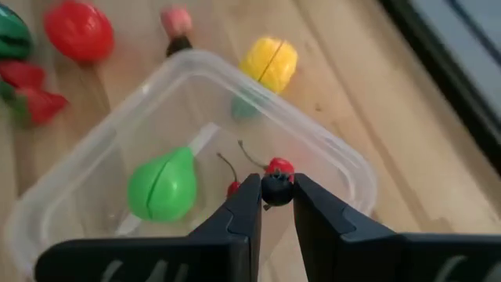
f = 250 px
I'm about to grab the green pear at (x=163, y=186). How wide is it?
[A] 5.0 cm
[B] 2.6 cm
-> A
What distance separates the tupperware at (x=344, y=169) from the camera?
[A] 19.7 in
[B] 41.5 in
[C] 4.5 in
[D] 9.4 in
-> D
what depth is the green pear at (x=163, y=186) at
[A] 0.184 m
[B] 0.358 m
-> A
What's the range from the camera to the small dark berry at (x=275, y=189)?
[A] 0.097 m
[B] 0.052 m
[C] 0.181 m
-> A
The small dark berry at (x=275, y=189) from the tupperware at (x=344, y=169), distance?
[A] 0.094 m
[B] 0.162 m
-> B
